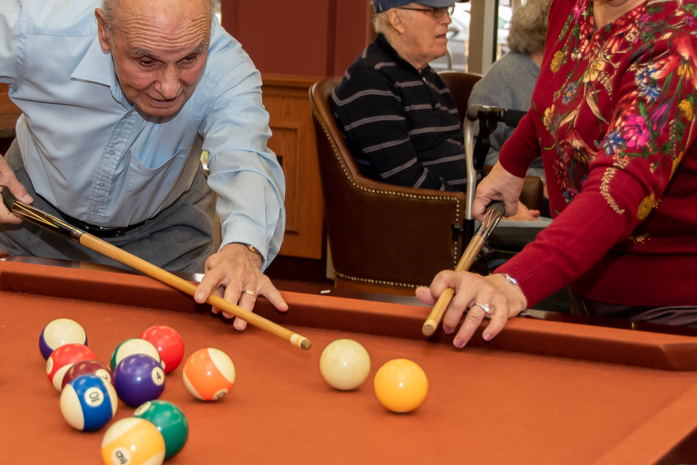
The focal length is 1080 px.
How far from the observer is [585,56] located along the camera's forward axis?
171 cm

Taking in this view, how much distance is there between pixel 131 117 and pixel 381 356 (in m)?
0.91

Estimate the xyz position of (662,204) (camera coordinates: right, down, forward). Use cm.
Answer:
(47, -4, 168)

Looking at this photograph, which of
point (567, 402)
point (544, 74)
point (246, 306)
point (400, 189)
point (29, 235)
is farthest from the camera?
point (400, 189)

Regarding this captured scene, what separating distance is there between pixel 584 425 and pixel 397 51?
226 centimetres

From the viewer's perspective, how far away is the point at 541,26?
3.60m

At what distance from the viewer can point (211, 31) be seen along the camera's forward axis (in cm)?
199

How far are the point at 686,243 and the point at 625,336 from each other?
0.97 ft

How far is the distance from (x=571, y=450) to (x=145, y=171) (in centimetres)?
127

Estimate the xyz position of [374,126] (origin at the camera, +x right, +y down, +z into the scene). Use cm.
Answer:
(8, -32, 325)

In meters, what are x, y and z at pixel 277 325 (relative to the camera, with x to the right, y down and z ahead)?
(-0.10, 0.13, 1.57)

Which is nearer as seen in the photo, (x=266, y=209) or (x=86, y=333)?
(x=86, y=333)

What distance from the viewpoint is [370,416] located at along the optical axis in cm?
127

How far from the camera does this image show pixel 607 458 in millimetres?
1055

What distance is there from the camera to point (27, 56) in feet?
7.04

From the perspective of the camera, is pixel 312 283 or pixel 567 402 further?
pixel 312 283

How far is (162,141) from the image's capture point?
2.18 m

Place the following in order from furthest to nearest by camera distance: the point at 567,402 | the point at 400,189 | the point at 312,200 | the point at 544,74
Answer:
the point at 312,200 → the point at 400,189 → the point at 544,74 → the point at 567,402

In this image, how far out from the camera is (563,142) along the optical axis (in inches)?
68.5

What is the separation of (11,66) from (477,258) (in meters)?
1.47

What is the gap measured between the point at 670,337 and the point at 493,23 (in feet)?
12.2

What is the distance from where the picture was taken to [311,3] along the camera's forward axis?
4.87 meters

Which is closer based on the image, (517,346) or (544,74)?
(517,346)
